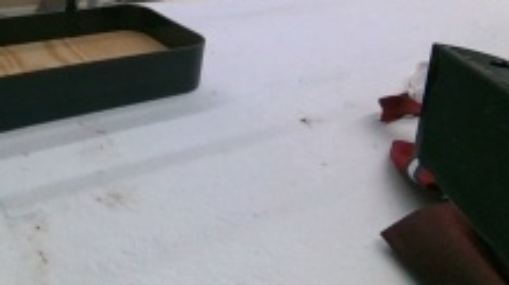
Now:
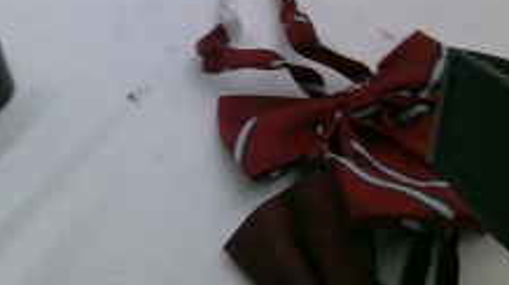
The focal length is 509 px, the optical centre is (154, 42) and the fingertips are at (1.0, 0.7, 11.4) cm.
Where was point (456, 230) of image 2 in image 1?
out of view
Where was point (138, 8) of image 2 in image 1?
[323, 74]
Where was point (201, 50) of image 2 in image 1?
[384, 102]
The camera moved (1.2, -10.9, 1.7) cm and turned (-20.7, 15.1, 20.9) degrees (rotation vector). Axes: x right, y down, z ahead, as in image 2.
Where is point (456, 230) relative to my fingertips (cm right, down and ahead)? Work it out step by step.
Same point in image 1: out of view, so can't triangulate
Depth: about 18.6 cm
Right of the camera: about 11.2 cm
Down from the camera: about 7.0 cm
Offset = (right, down, depth) - fingertips = (11.2, 7.0, 18.6) - (1.0, 0.7, 11.4) = (10.2, 6.3, 7.2) cm
Between the fingers? no
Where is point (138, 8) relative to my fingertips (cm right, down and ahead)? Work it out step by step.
Same point in image 1: (323, 74)
Lens distortion: small
Without the rotation = (323, 74) rotated by (20.7, -15.1, -20.9) degrees = (156, -148)
Disparity in y = -148 - 8 = -156 px
Pixels from centre = -148 - 42 = -190 px
Depth = (focal length * move down - pixels from centre * move ahead) / disparity = (509 * (-10.9) - (-190) * 1.7) / (-156) = (-5548.1 - (-323)) / (-156) = -5225.1 / (-156) = 33.5 cm
Right of the camera = (x - centre x) * depth / focal length = (138 - 154) * 33.5 / 509 = -1.1 cm
Down from the camera = (y - centre y) * depth / focal length = (8 - 42) * 33.5 / 509 = -2.2 cm
Offset = (right, down, depth) - fingertips = (-1.1, -2.2, 33.5) - (1.0, 0.7, 11.4) = (-2.1, -2.9, 22.1) cm
Between the fingers? no
